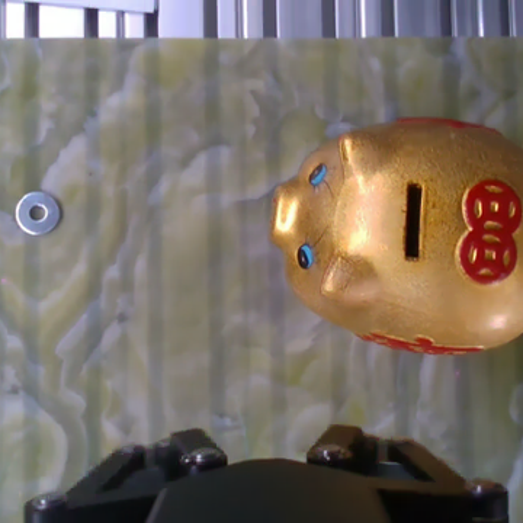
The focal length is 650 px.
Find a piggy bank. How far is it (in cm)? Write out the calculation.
Position in the image: (422, 237)
Opposite edges: (393, 123), (451, 353)
Apparent size = √((451 − 393)² + (353 − 123)²) = 237 px
True size ≈ 12.3 cm
Depth = focal length × true size / apparent size = 650 × 12.3 / 237 = 33.7 cm
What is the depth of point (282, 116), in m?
0.439
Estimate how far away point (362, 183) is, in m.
0.324
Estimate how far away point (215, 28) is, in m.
0.444
